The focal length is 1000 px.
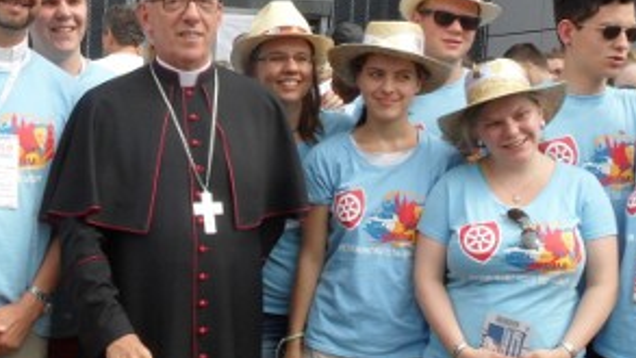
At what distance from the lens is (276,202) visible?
10.4ft

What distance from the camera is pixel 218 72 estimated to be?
3.21 m

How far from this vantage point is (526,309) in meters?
3.04

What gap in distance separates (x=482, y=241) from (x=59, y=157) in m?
1.29

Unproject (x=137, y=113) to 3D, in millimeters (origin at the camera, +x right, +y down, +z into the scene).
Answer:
(-555, -200, 3054)

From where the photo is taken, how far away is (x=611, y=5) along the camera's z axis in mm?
3537

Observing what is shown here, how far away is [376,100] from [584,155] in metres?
0.75

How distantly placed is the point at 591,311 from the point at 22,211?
5.66ft

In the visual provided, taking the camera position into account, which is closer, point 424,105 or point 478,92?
point 478,92

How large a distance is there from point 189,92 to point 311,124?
0.65 m

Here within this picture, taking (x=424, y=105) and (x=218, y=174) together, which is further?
(x=424, y=105)

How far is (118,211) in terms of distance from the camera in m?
2.96

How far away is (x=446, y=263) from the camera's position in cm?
314

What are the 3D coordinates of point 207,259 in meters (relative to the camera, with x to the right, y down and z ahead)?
(-0.33, 0.24, 3.00)

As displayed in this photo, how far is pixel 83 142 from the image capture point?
2.94 meters

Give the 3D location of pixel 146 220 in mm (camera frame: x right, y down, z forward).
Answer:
(-513, 124, 2971)

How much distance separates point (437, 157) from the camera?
333cm

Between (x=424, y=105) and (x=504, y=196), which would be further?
(x=424, y=105)

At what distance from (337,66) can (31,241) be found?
117 cm

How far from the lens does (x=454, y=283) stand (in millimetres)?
3136

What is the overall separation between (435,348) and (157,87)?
1187 millimetres
